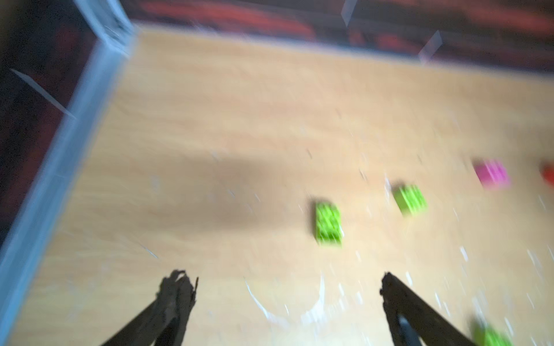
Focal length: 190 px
With a horizontal ruler's zero at the left edge of the photo, which has the smaller reading, the lime green studded plastic brick at [327, 214] or the pink brick at [489, 169]?
The lime green studded plastic brick.
Tap the pink brick at [489, 169] on its left side, camera view. Does the pink brick at [489, 169] end up closer or farther, relative to the lime green studded plastic brick at [327, 214]?
Farther.
